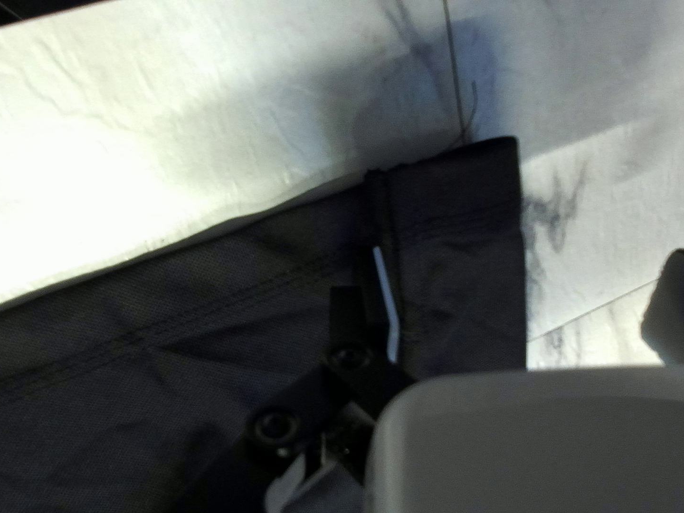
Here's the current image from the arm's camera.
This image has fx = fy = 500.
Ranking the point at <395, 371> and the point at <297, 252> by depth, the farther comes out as the point at <297, 252>.
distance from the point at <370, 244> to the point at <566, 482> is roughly 10.4 cm
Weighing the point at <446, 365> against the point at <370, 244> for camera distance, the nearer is the point at <370, 244>.
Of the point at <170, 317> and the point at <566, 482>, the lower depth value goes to the point at <566, 482>.
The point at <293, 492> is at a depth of 9.6 cm.
